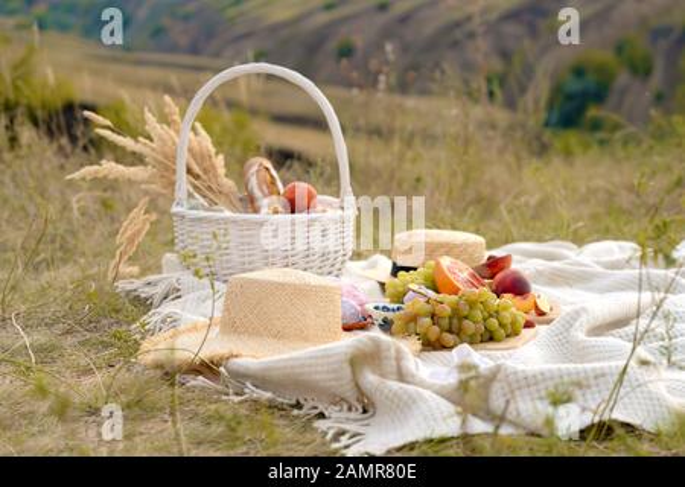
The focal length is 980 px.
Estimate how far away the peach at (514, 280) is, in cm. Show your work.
Edges: (491, 285), (531, 285)
True span ≈ 13.7 cm
Span in pixels = 531 - 491 = 40 px
Depth = focal length · true span / span in pixels = 980 · 13.7 / 40 = 335.6 cm
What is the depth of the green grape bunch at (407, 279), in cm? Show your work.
Edges: (384, 293), (433, 273)
True span ≈ 18.2 cm
Span in pixels = √((433 - 384)² + (293 - 273)²) = 53 px
Depth = focal length · true span / span in pixels = 980 · 18.2 / 53 = 336.5 cm
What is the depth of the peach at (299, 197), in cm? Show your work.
Edges: (282, 194), (317, 194)
True span ≈ 12.8 cm
Span in pixels = 317 - 282 = 35 px
Depth = focal length · true span / span in pixels = 980 · 12.8 / 35 = 358.4 cm
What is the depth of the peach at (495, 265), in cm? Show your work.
Edges: (478, 275), (510, 254)
True span ≈ 13.9 cm
Span in pixels = √((510 - 478)² + (275 - 254)²) = 38 px
Depth = focal length · true span / span in pixels = 980 · 13.9 / 38 = 358.5 cm
